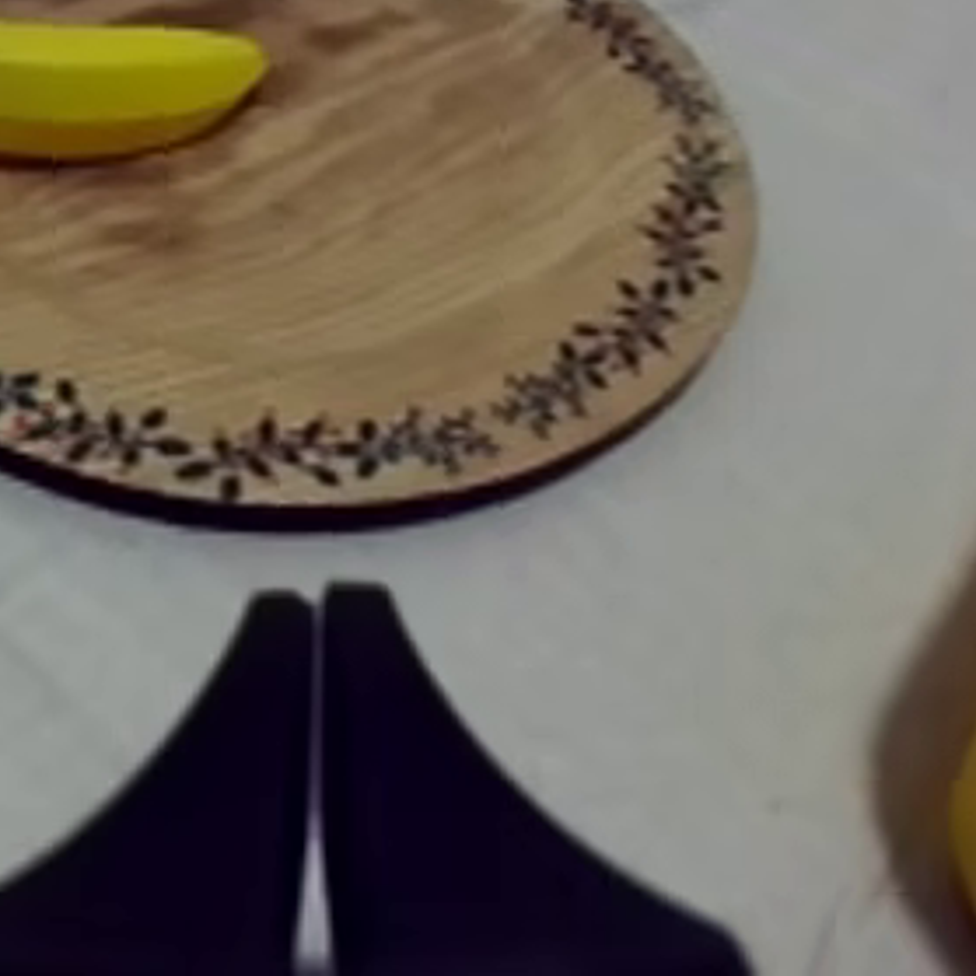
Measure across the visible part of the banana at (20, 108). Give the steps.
True size ≈ 3.6 cm
Edge pixels: (13, 154), (35, 27)
Size in the image = sqrt((35 - 13)^2 + (154 - 27)^2) = 129 px
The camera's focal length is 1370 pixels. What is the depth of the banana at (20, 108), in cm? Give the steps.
Distance from the camera = focal length * true size / size in the image = 1370 * 3.6 / 129 = 38.2 cm
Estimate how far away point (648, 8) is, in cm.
46.9
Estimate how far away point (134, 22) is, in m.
0.432
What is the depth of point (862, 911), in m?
0.267
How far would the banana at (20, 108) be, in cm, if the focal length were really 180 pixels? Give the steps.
Distance from the camera = focal length * true size / size in the image = 180 * 3.6 / 129 = 5.0 cm
